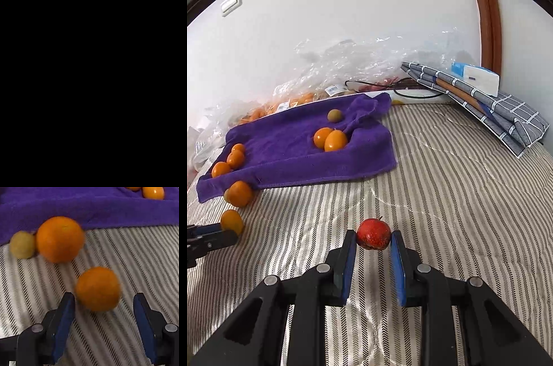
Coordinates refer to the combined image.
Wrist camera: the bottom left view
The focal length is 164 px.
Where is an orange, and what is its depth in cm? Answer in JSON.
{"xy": [98, 289], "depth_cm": 11.1}
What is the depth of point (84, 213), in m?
0.146
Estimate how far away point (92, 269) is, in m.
0.119
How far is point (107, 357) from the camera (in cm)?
10.7
